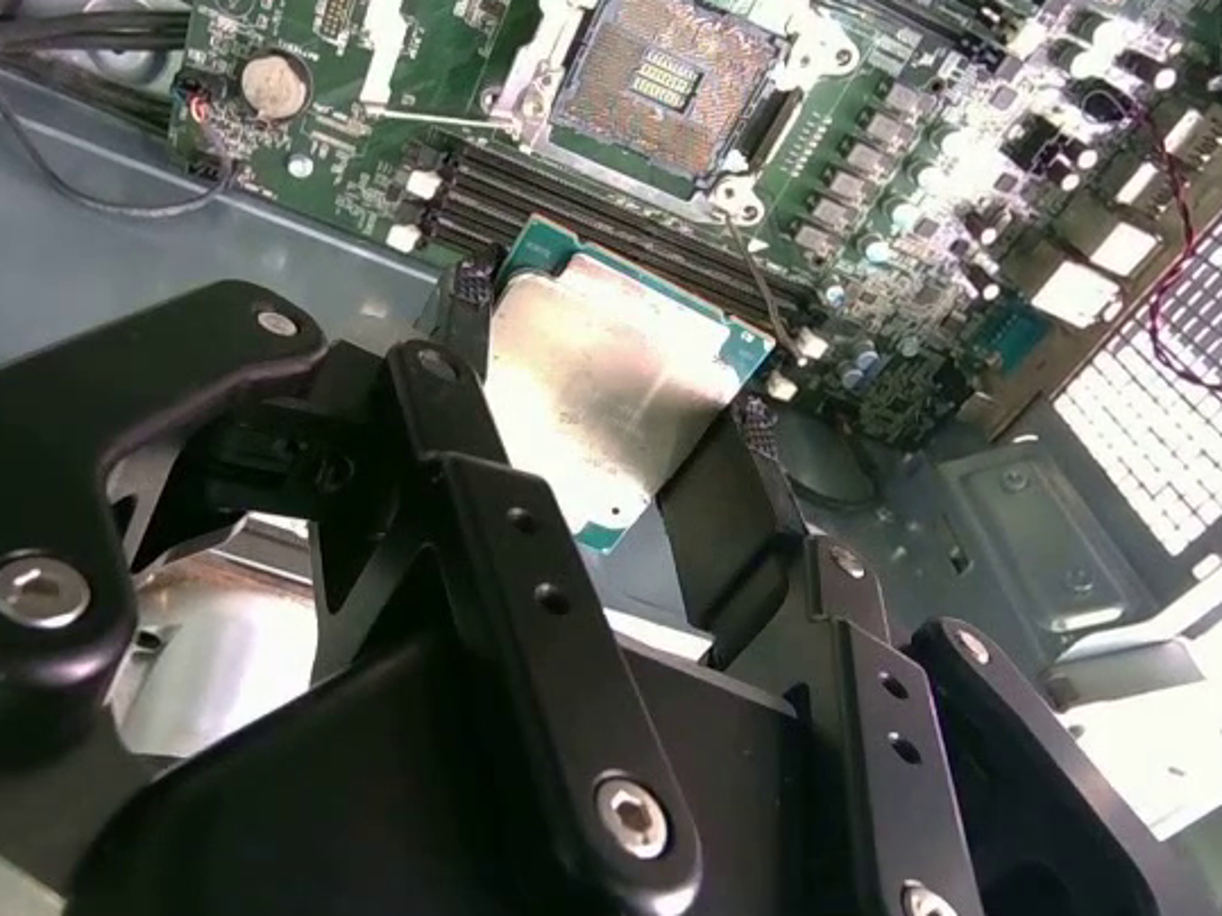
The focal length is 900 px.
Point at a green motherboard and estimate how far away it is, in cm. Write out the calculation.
Position in the image: (851, 85)
Edges: (191, 164), (1198, 164)
Size in the image = 1198 − 191 = 1007 px
True size ≈ 32.4 cm
Distance = focal length × true size ÷ size in the image = 900 × 32.4 ÷ 1007 = 29.0 cm
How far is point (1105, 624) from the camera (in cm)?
23.8
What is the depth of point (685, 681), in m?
0.09
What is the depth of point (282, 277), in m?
0.28
